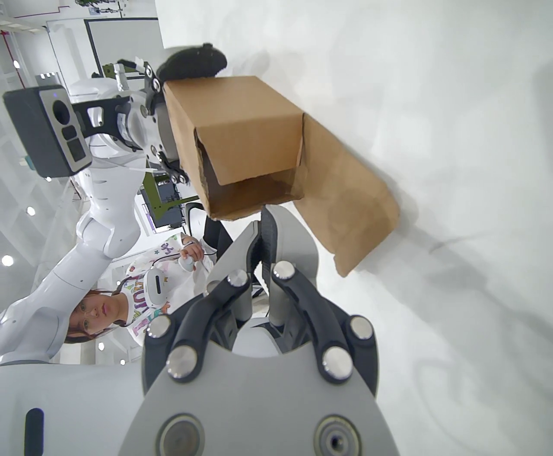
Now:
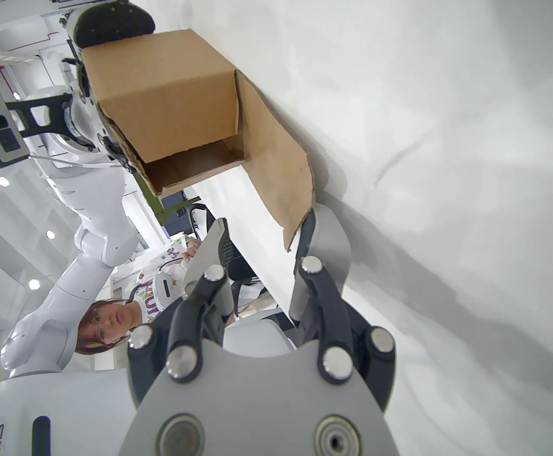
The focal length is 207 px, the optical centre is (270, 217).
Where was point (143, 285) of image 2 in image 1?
[133, 278]
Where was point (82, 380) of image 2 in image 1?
[76, 373]
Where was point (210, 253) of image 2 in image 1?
moved
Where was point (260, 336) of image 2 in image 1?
[254, 343]
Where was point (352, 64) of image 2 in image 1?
[437, 170]
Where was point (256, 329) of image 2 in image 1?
[250, 336]
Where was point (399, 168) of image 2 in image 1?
[456, 247]
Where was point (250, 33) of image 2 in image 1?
[338, 105]
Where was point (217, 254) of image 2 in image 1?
moved
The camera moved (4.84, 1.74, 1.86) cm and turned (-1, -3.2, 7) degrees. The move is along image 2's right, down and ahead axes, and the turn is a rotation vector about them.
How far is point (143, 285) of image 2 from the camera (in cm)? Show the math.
Same point in image 1: (133, 278)
Lens distortion: small
Corrected for the turn = (133, 278) rotated by (1, 3.2, -7) degrees = (157, 287)
Shift in x = 157 - 143 = 14 px
Pixels from centre = 157 - 270 = -113 px
Depth = (focal length × move right - pixels from centre × move ahead) / shift = (207 × 4.84 - (-113) × 1.86) / 14 = (1001.88 - (-210.18)) / 14 = 1212.06 / 14 = 86.6 cm
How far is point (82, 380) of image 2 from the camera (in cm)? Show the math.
Same point in image 1: (76, 373)
Lens distortion: too large to triangulate
Estimated depth ≈ 33.4 cm
